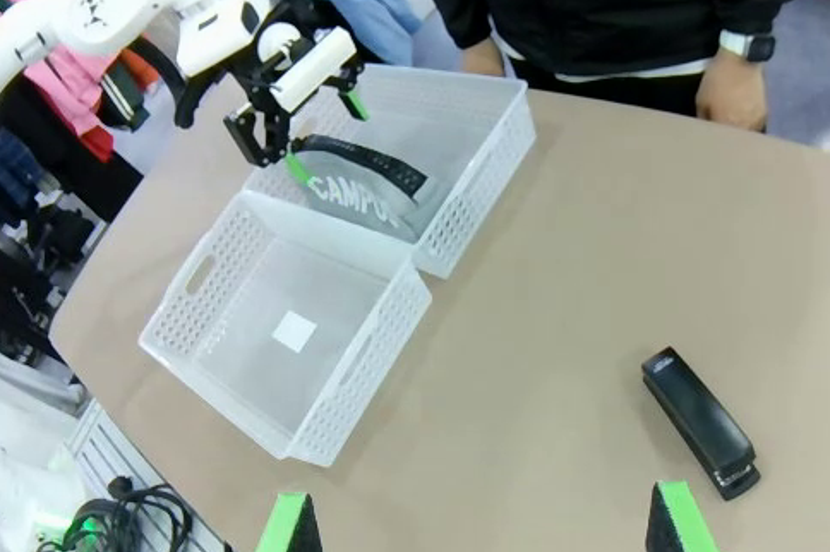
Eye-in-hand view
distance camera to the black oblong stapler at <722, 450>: 384 mm.
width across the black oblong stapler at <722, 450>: 36 mm.
